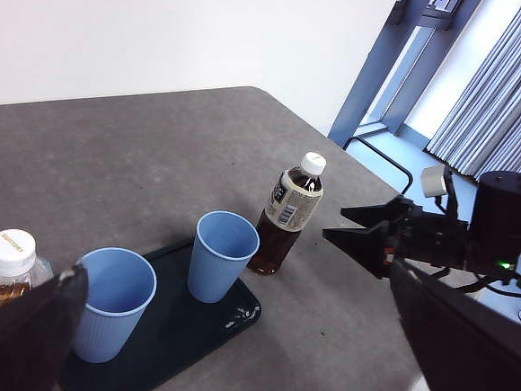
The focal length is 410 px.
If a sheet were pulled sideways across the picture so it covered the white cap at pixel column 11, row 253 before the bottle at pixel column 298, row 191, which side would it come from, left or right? Left
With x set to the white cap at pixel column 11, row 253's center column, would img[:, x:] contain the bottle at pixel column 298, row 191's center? Yes
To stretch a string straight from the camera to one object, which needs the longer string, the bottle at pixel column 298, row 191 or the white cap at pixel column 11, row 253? The bottle
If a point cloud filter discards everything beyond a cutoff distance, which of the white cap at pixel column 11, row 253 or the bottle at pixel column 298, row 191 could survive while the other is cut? The white cap
